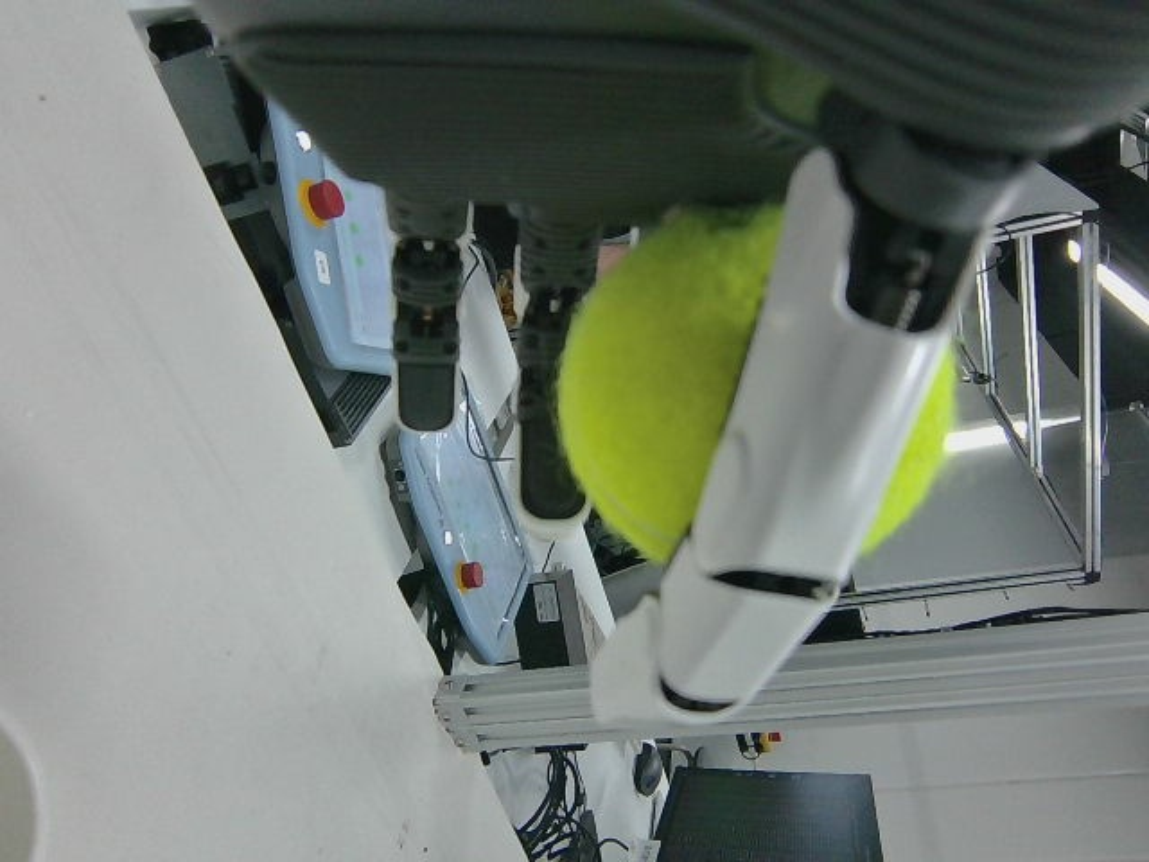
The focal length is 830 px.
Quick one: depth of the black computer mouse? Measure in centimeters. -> Somewhere near 160.0 centimetres.
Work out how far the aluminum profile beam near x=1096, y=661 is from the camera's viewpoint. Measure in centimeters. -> The camera is 59.1 centimetres from the aluminum profile beam near x=1096, y=661.
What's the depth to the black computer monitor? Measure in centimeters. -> About 128.8 centimetres from the camera.
